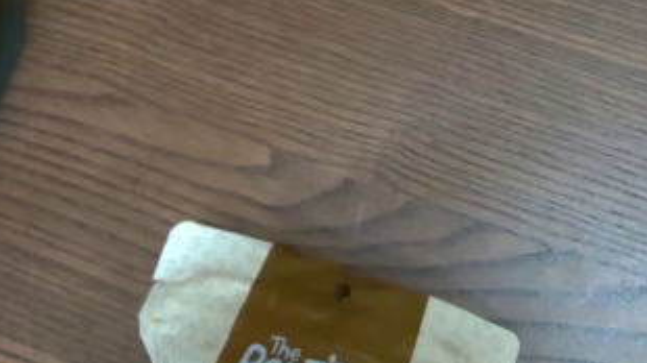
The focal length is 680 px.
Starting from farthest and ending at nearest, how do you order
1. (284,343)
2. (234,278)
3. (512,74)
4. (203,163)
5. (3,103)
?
(3,103), (203,163), (512,74), (234,278), (284,343)

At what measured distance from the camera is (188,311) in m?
0.28

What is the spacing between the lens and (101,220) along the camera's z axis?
33.1 centimetres

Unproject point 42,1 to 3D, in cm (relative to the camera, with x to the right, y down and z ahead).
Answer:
(-13.3, -8.6, 35.8)

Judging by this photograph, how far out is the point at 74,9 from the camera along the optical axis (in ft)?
1.16

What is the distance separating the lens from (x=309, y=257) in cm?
28.8

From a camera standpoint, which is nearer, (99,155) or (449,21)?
(449,21)

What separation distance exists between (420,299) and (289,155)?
0.300 ft

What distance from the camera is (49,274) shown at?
0.33 m

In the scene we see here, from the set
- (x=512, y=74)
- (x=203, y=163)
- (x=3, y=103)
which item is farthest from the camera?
(x=3, y=103)

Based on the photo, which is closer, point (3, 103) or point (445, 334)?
point (445, 334)

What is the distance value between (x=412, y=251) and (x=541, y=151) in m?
0.07

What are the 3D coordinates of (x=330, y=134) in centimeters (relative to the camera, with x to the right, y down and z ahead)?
(0.5, -2.1, 31.6)

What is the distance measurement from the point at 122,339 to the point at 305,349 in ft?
0.34

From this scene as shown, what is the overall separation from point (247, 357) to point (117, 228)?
10.5 cm

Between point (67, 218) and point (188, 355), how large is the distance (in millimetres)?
108

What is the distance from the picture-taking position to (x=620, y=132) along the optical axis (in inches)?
11.32

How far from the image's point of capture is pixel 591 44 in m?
0.30

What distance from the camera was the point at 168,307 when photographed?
0.919 feet

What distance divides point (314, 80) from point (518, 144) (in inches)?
3.89

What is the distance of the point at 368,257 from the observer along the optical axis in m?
0.30

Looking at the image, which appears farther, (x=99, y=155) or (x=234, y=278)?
(x=99, y=155)

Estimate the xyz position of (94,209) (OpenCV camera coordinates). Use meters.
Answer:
(-0.103, 0.014, 0.332)
